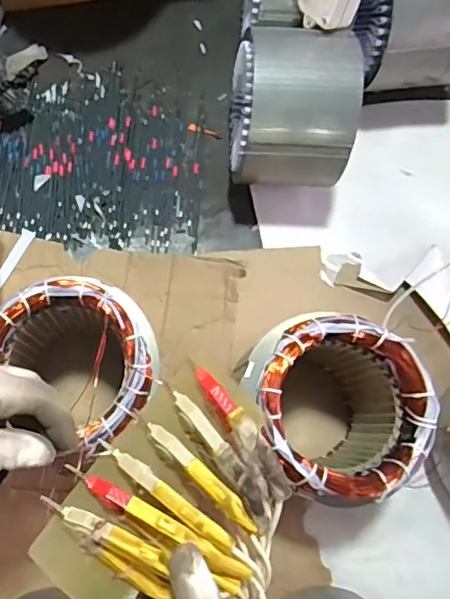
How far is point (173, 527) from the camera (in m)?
0.335
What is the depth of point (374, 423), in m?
0.422
